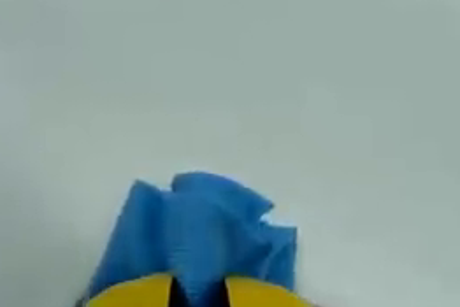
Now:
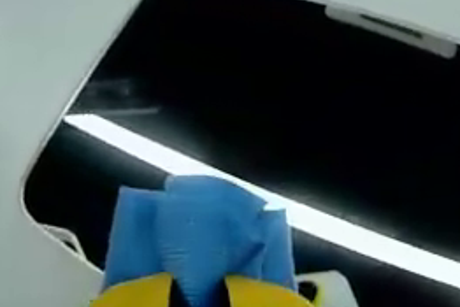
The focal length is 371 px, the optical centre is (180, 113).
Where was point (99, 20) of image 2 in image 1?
[50, 253]
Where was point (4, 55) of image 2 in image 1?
out of view
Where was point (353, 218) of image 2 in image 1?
out of view
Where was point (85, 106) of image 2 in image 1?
out of view
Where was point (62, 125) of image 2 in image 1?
out of view
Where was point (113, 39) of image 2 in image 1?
out of view
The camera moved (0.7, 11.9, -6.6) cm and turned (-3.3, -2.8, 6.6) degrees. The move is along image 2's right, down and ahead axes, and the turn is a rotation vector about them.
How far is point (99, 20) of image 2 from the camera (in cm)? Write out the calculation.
Match in image 1: (50, 253)
Lens distortion: too large to triangulate
Estimated depth: about 22.4 cm
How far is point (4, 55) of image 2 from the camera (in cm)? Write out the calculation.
Match in image 1: out of view, so can't triangulate
Estimated depth: about 24.1 cm
